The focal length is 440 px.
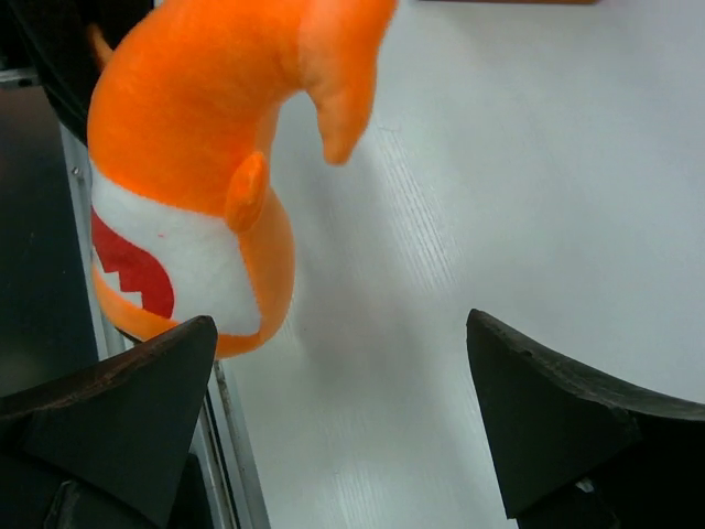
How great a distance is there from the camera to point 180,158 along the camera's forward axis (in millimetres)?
162

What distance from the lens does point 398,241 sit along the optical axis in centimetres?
40.1

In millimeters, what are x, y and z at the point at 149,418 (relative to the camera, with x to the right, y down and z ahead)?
(-49, 36, 102)

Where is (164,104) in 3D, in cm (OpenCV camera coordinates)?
(-6.6, -5.7, 15.1)

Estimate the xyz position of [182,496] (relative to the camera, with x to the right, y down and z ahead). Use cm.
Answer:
(-15.2, 20.2, 38.1)

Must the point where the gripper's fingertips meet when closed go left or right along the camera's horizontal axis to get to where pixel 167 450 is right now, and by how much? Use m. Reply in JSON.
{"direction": "left", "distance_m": 0.043}

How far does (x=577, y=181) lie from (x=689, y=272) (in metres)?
0.115

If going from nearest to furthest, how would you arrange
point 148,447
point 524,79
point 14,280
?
point 148,447
point 524,79
point 14,280

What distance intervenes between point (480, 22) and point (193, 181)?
15.26 inches

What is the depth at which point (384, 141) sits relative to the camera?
0.423m

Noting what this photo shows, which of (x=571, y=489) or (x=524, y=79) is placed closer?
(x=571, y=489)

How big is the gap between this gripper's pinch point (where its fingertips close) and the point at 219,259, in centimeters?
6.6

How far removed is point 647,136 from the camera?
38.1 cm

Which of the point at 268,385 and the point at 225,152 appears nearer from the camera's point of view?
the point at 225,152

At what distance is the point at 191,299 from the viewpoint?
0.189m

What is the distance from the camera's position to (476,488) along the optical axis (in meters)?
0.348

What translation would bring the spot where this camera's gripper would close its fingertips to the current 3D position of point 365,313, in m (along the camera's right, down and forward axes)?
(0.015, 0.022, 0.243)

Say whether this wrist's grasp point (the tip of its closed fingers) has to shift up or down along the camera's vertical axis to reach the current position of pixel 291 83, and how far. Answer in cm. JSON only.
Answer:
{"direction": "up", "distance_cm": 7.8}

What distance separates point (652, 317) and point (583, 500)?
344 mm

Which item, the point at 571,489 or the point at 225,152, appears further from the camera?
the point at 225,152

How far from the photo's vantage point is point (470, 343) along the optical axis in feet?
0.473

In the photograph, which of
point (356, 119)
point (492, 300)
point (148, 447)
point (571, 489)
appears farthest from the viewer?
point (492, 300)

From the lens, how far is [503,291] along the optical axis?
0.376 metres

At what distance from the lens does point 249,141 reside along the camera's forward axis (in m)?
0.161

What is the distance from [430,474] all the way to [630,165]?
0.317 metres

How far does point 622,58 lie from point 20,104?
65.9 centimetres

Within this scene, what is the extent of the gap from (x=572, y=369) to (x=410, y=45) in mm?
427
